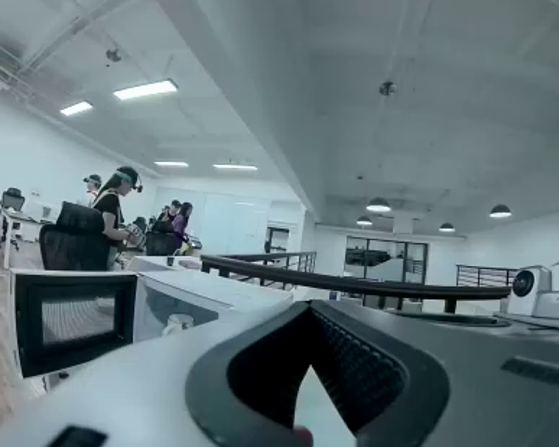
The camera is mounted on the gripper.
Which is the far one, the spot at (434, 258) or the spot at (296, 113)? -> the spot at (434, 258)
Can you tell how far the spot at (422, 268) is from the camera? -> 600 cm
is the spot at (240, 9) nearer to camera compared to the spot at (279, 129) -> yes
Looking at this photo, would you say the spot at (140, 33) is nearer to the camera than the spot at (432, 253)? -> yes
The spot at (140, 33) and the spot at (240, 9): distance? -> 249 cm
